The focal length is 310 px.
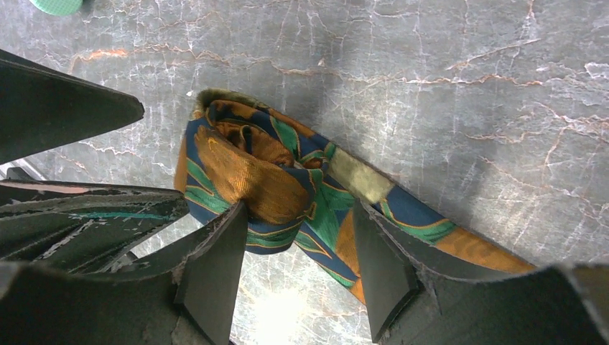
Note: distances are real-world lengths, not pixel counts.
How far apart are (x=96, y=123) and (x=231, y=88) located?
81 millimetres

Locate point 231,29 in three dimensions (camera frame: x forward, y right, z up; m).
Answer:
(0.202, -0.047, 0.094)

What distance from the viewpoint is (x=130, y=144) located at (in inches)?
10.45

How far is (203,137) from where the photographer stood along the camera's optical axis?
0.466 feet

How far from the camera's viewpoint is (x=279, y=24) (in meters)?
0.18

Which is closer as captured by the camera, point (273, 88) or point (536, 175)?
point (536, 175)

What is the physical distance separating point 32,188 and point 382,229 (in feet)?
0.36

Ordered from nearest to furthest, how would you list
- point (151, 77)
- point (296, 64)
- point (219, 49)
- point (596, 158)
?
1. point (596, 158)
2. point (296, 64)
3. point (219, 49)
4. point (151, 77)

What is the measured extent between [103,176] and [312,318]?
0.765 ft

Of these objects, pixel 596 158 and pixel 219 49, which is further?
pixel 219 49

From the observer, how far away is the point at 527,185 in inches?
5.42

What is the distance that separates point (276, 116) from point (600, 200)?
0.15 metres

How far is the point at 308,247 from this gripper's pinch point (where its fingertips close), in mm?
43

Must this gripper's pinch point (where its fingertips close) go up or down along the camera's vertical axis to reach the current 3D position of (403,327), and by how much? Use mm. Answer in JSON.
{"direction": "down", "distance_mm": 22}

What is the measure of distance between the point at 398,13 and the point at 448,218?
10.5 cm

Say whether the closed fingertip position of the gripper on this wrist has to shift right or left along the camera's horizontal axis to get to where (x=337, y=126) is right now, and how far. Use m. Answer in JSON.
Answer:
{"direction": "right", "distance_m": 0.021}

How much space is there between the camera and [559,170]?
0.432 feet

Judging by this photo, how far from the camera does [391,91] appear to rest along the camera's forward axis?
0.525 ft

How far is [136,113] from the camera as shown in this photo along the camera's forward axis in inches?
6.99

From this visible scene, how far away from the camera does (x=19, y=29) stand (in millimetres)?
329

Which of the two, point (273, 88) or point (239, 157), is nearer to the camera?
point (239, 157)

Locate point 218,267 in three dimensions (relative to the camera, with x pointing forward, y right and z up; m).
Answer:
(0.100, -0.027, -0.030)

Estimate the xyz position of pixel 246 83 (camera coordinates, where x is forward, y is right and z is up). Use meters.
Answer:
(0.201, -0.037, 0.059)

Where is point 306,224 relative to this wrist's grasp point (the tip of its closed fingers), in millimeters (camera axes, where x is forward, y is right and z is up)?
(27, 3, -12)

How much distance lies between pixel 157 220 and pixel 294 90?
0.11m

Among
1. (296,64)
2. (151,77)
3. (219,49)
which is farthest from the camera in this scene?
(151,77)

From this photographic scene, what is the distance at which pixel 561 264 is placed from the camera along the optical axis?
13.5 centimetres
